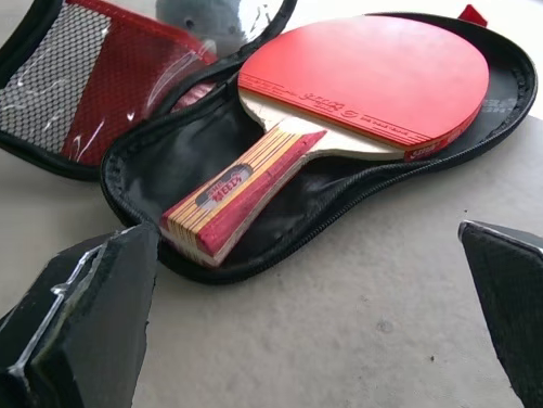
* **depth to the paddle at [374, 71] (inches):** 9
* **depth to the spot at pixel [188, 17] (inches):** 10
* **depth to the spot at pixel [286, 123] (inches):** 8
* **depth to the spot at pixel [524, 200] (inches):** 7
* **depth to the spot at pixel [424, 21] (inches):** 10
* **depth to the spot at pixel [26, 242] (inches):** 7
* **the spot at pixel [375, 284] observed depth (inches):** 6
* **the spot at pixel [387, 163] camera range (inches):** 7
